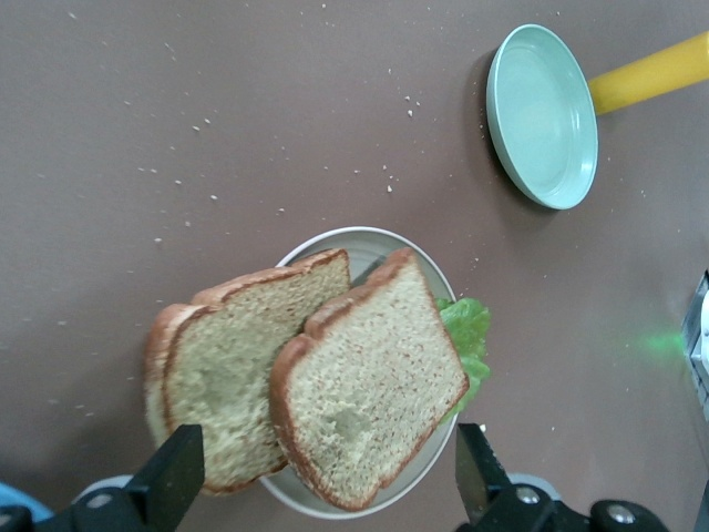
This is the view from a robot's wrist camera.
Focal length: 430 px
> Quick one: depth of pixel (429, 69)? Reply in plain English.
I'd say 388 millimetres.
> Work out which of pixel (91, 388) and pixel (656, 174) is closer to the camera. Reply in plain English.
I'd say pixel (91, 388).
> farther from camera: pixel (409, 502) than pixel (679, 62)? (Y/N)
N
